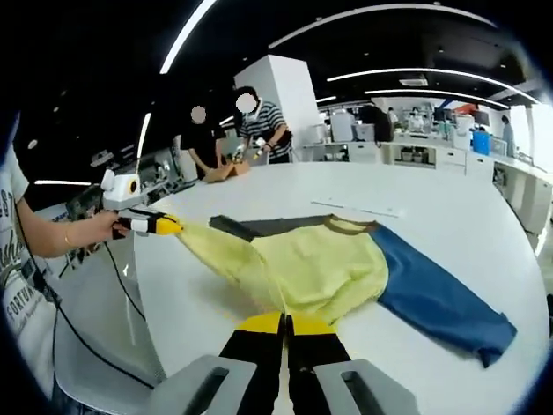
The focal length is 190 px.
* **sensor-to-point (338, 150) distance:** 2.98 m
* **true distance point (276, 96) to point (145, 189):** 4.21 m
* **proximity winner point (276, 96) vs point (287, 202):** Point (287, 202)
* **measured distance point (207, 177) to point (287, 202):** 1.12 m
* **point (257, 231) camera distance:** 0.49 m
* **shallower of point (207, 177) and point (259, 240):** Point (259, 240)
